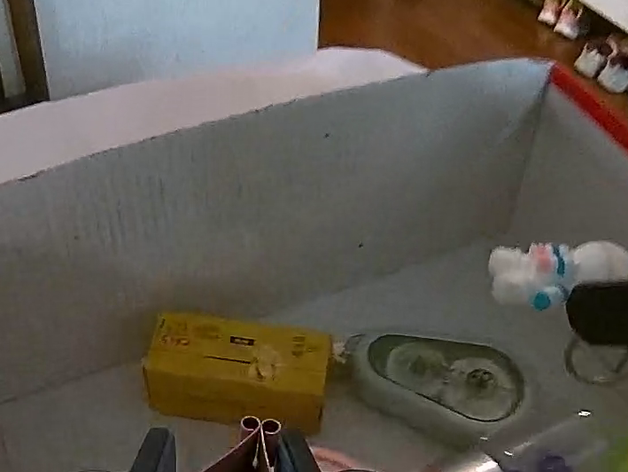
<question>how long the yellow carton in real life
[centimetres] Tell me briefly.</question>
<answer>7.1 centimeters, roughly.</answer>
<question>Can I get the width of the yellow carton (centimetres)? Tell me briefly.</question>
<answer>About 4.2 centimeters.</answer>
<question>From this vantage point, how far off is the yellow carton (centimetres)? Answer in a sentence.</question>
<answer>It's 25.4 centimeters away.</answer>
